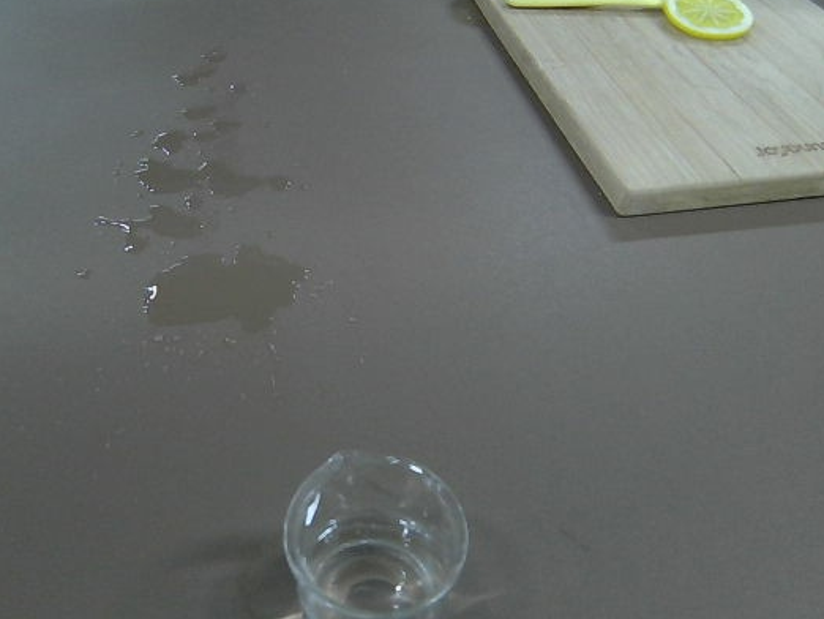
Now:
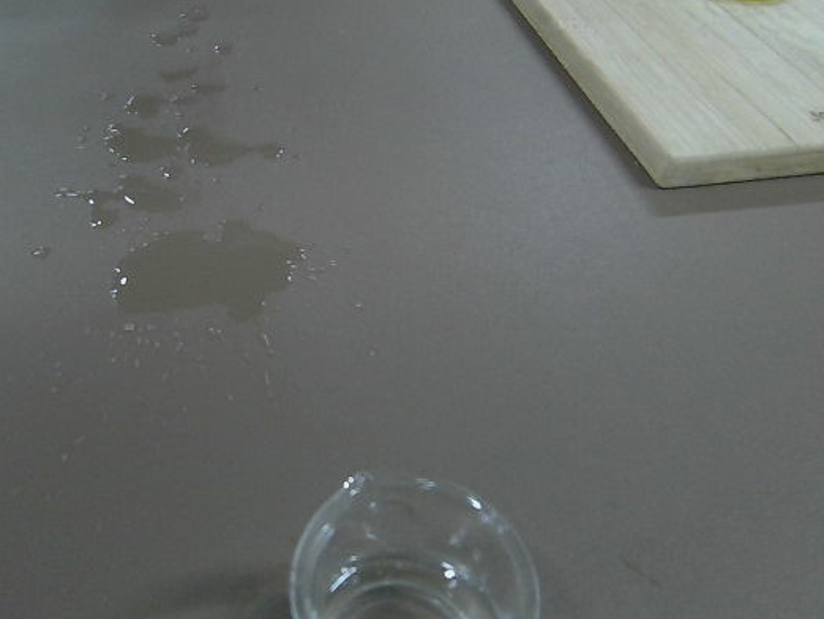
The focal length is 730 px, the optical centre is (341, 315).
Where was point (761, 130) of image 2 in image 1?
[710, 164]
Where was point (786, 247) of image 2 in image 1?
[726, 268]
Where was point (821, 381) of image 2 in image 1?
[742, 385]
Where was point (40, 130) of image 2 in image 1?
[79, 164]
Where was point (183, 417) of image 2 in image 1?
[204, 413]
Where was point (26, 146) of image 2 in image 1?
[67, 179]
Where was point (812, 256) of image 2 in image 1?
[747, 277]
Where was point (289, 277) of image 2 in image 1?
[294, 295]
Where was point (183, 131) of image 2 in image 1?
[204, 165]
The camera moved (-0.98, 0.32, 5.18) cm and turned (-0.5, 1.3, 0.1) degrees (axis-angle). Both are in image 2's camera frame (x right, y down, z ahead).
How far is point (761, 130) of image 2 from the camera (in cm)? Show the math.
Match in image 1: (710, 164)
Lens distortion: small
Without the rotation = (710, 164) rotated by (0.5, -1.3, -0.1) degrees = (690, 158)
Parallax in x = 690 - 761 = -71 px
Pixels from centre = 690 - 341 = 349 px
Depth = (focal length * move right - pixels from centre * move ahead) / parallax = (730 * (-0.98) - 349 * 5.18) / (-71) = (-715.4 - 1807.82) / (-71) = -2523.22 / (-71) = 35.5 cm
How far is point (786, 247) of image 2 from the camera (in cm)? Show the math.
Match in image 1: (726, 268)
Lens distortion: small
Without the rotation = (726, 268) rotated by (0.5, -1.3, -0.1) degrees = (705, 262)
Parallax in x = 705 - 786 = -81 px
Pixels from centre = 705 - 341 = 364 px
Depth = (focal length * move right - pixels from centre * move ahead) / parallax = (730 * (-0.98) - 364 * 5.18) / (-81) = (-715.4 - 1885.52) / (-81) = -2600.92 / (-81) = 32.1 cm
